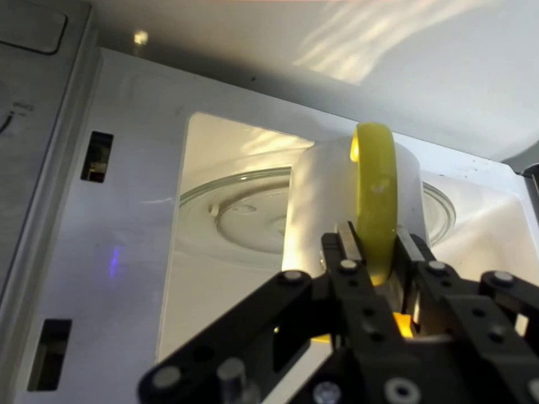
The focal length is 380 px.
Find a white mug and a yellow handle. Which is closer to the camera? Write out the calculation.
White mug: at (322, 207), depth ~ 18.2 cm
Yellow handle: at (377, 193), depth ~ 15.8 cm
Depths: 15.8 < 18.2
Answer: yellow handle
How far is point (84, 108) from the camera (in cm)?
18.5
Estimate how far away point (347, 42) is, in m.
0.23
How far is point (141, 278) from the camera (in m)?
0.17
